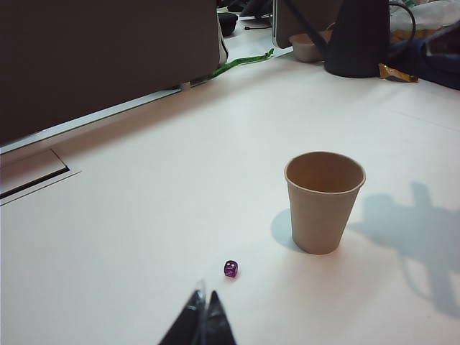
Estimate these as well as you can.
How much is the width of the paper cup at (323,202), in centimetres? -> 6.5 centimetres
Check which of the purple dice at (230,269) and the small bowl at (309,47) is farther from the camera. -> the small bowl
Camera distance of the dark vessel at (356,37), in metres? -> 0.733 metres
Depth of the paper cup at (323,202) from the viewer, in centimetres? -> 29.7 centimetres
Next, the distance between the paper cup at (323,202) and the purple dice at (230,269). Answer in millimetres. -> 117 millimetres
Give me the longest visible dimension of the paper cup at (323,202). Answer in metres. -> 0.108 metres
